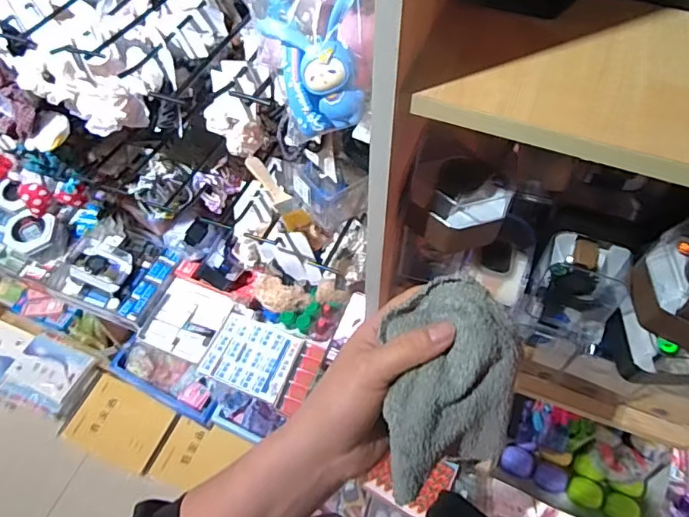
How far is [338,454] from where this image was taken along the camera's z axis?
1.048 feet

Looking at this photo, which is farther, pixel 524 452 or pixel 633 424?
pixel 524 452

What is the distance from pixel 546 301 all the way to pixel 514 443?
39.6cm

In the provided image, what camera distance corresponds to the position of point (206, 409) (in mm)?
1143

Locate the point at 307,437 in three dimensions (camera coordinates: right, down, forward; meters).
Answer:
(-0.022, 0.105, 0.320)

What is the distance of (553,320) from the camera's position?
0.546 m

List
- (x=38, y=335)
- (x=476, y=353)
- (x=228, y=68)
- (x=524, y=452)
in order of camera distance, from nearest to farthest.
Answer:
(x=476, y=353) → (x=228, y=68) → (x=524, y=452) → (x=38, y=335)

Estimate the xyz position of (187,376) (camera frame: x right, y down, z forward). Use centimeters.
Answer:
(-34.5, 25.4, 117.5)

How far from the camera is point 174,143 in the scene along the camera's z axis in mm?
780

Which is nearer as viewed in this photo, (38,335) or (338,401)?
(338,401)

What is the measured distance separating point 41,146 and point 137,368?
2.175ft

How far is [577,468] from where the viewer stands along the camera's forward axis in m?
0.846

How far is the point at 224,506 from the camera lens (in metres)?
0.336

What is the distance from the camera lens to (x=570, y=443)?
822 millimetres

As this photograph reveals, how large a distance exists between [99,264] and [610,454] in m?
0.923

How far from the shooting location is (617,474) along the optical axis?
0.798 meters

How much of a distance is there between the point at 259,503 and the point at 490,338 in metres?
0.172

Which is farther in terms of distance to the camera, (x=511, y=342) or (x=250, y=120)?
(x=250, y=120)

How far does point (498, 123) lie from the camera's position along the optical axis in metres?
0.309

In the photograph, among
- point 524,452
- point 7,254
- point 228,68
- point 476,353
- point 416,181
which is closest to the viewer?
point 476,353

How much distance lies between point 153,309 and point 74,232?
9.85 inches

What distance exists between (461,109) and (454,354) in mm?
148

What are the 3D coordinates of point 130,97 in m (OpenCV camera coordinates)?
(-0.244, -0.184, 0.580)
